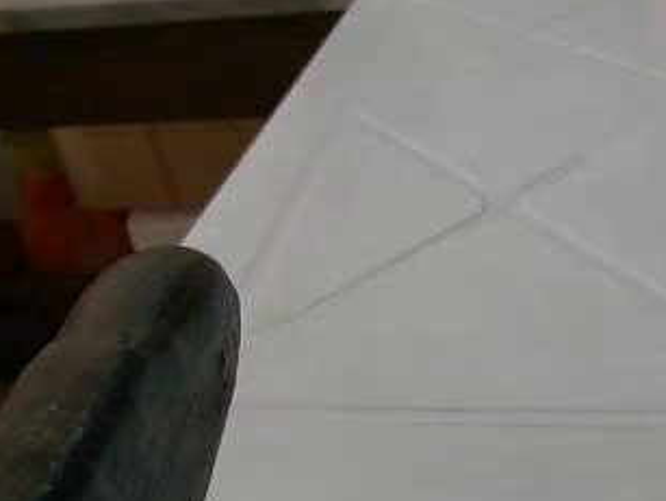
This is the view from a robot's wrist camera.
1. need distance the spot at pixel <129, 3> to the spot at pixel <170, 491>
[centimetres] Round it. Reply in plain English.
Somewhere around 52 cm.
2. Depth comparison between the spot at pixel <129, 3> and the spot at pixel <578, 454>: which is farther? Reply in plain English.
The spot at pixel <129, 3> sits farther back.
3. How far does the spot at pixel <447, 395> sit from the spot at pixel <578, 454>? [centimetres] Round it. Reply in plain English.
Just about 3 cm.
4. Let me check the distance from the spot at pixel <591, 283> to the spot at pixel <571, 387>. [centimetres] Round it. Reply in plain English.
Around 4 cm.
